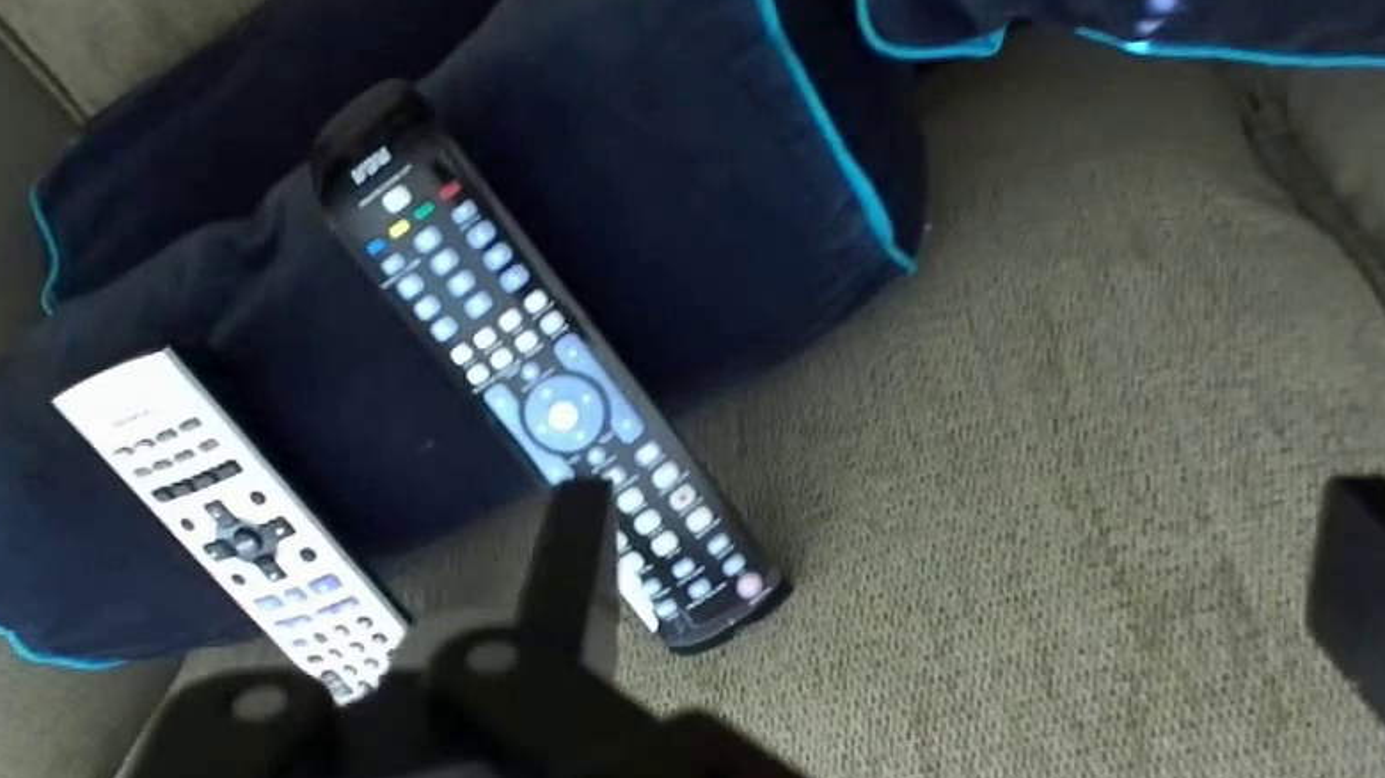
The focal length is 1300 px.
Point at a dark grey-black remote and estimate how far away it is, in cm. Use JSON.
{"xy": [542, 368], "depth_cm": 40.9}
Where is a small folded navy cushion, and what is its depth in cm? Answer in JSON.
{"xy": [702, 189], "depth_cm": 41.0}
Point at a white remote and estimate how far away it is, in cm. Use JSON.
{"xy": [231, 528], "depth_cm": 43.8}
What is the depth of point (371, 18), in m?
0.560
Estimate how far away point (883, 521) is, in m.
0.454
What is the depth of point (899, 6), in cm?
40.2
